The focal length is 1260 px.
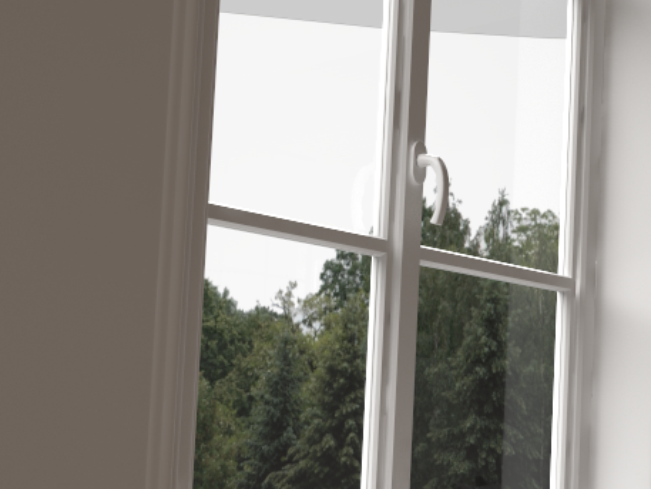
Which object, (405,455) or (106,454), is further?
(405,455)

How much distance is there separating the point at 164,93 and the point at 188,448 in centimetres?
42

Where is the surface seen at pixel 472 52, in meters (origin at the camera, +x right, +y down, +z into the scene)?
(0.26, -0.33, 2.22)

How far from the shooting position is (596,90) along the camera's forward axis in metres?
2.43

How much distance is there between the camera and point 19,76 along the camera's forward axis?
1.35m

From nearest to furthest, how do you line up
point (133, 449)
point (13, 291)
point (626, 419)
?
point (13, 291)
point (133, 449)
point (626, 419)

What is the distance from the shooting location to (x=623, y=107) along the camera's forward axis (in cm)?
240

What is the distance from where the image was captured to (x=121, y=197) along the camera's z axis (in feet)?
4.69

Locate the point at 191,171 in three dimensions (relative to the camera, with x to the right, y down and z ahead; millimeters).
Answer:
(-157, -85, 1509)

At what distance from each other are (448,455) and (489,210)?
0.44 meters

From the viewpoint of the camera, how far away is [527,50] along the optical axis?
2339 millimetres

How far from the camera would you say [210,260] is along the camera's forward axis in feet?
5.84

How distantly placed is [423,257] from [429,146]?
0.64 feet

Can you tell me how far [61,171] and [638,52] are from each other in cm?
137

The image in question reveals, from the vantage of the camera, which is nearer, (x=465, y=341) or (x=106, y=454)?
(x=106, y=454)

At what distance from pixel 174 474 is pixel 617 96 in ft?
4.35

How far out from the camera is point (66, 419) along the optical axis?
136 centimetres

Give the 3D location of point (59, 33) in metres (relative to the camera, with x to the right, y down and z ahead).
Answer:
(-0.28, -0.22, 1.39)

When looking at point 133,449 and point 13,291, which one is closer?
point 13,291

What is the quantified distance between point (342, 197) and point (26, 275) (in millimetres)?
728

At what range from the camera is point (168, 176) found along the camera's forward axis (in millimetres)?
1472

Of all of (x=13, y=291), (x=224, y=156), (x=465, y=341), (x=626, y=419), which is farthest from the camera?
(x=626, y=419)

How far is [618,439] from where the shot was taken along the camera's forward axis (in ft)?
7.55
